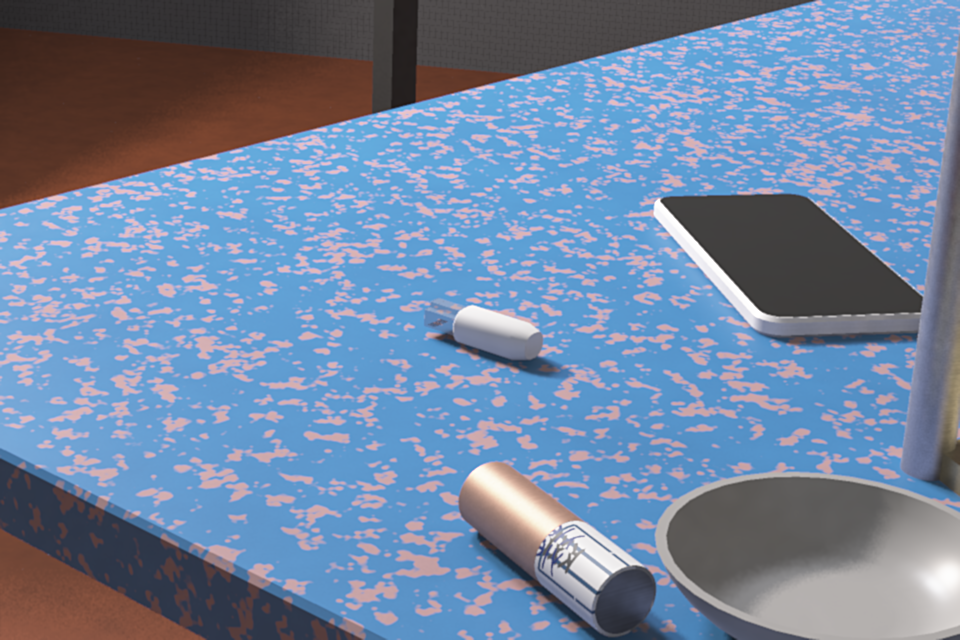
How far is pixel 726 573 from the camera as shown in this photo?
0.510m

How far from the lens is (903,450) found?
0.587 meters

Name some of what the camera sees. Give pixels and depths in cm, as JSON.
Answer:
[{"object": "phone", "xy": [790, 266], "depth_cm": 74.4}, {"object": "plug", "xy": [485, 329], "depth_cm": 66.1}]

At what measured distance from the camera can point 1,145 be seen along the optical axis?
3.400 meters

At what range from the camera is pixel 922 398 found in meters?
0.574

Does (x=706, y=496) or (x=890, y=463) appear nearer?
(x=706, y=496)

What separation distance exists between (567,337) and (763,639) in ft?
0.795

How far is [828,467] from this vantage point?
1.929 ft

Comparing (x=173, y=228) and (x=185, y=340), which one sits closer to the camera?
(x=185, y=340)

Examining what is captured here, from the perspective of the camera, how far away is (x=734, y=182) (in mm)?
879

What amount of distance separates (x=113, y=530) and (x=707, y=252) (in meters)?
0.307

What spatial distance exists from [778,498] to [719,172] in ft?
1.267

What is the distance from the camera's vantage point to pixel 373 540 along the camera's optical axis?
1.740ft

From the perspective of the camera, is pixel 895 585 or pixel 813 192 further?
pixel 813 192

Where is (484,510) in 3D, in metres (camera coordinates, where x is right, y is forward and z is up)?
(0.001, 0.521, -0.054)

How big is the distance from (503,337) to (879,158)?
0.347 meters

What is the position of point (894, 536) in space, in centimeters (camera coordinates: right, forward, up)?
(11.8, 52.1, -6.2)

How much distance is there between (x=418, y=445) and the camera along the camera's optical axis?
0.591 metres
